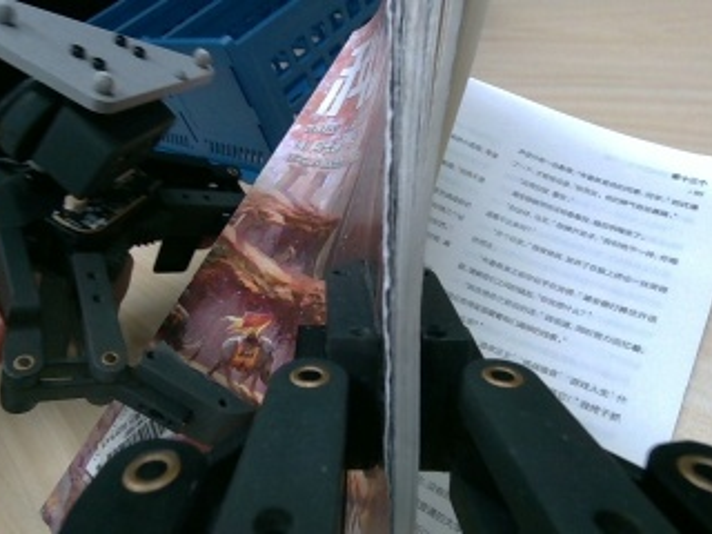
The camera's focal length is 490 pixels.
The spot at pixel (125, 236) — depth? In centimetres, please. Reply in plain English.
Looks like 18.3 centimeters.
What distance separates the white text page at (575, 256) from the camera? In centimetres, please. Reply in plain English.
20.9 centimeters, roughly.
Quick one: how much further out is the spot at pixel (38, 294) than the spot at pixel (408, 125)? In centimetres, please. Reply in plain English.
The gap is 8.1 centimeters.
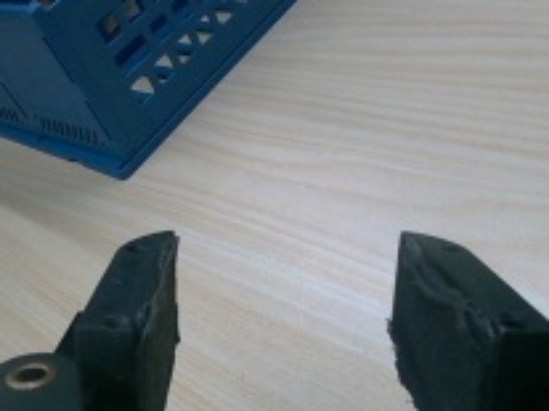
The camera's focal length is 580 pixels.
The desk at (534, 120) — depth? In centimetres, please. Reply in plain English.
Looks like 23.9 centimeters.
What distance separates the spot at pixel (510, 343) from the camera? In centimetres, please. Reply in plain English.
6.9 centimeters, roughly.
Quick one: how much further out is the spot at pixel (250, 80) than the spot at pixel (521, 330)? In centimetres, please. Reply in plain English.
The gap is 25.4 centimeters.
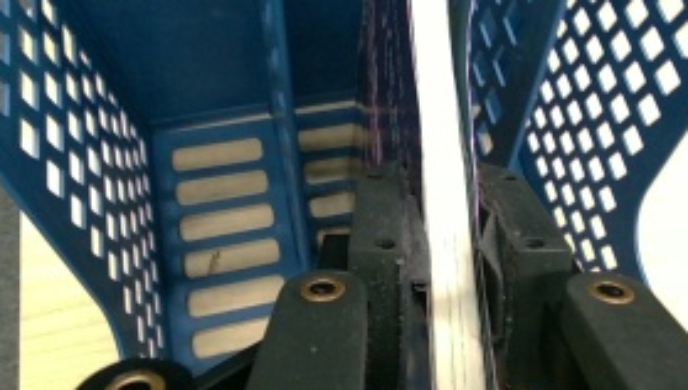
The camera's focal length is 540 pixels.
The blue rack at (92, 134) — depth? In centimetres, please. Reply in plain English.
Looks like 24.4 centimeters.
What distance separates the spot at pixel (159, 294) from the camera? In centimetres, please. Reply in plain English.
31.6 centimeters, roughly.
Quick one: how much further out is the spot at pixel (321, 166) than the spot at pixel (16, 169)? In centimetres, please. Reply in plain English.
The gap is 19.7 centimeters.
